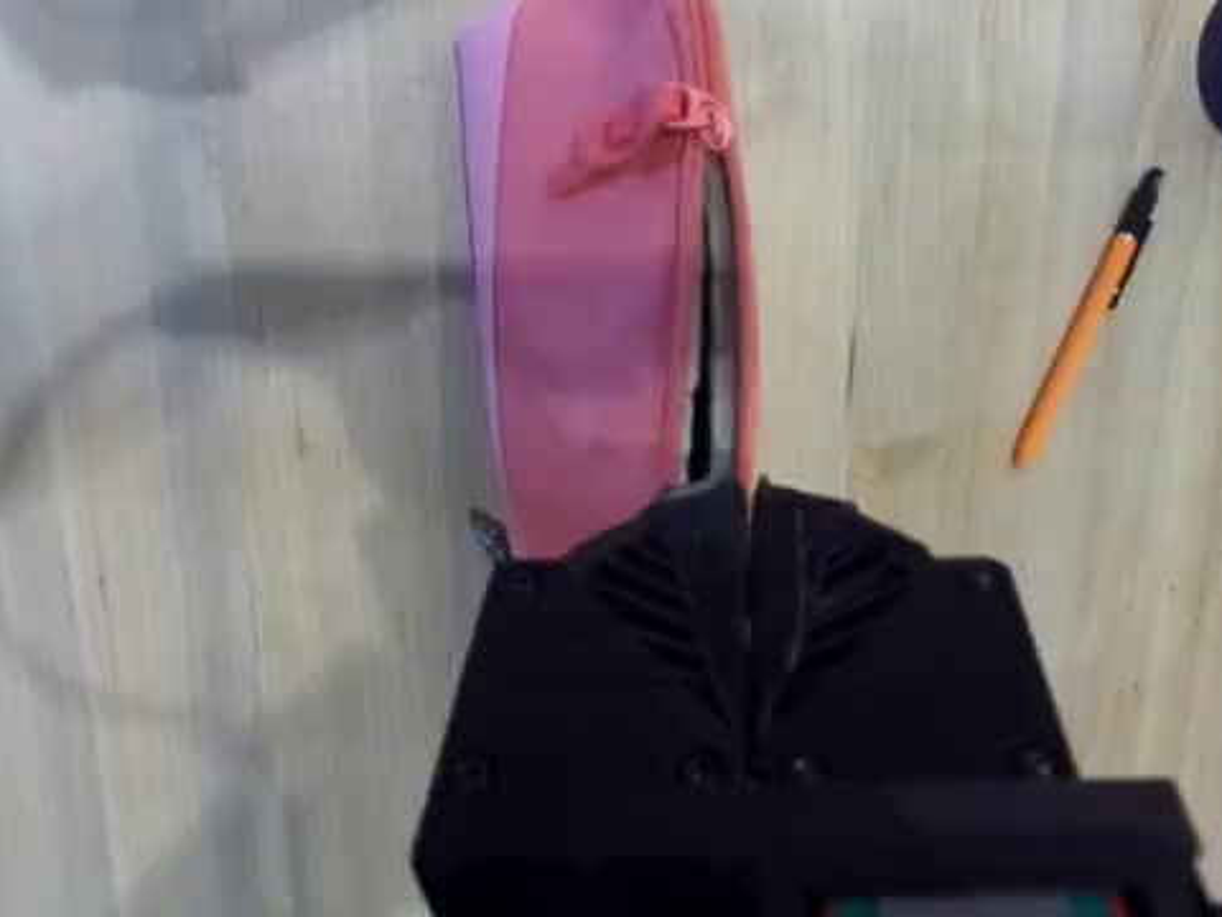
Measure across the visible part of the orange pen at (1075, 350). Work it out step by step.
Real size ≈ 14.7 cm
Edge pixels: (1021, 467), (1159, 169)
Size in the image = √((1159 − 1021)² + (467 − 169)²) = 328 px
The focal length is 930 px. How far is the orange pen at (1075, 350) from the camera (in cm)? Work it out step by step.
Depth = focal length × real size / size in the image = 930 × 14.7 / 328 = 41.7 cm
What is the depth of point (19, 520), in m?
0.295
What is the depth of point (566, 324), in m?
0.276
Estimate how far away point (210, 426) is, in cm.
30.9
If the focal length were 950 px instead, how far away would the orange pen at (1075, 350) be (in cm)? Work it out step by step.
Depth = focal length × real size / size in the image = 950 × 14.7 / 328 = 42.6 cm
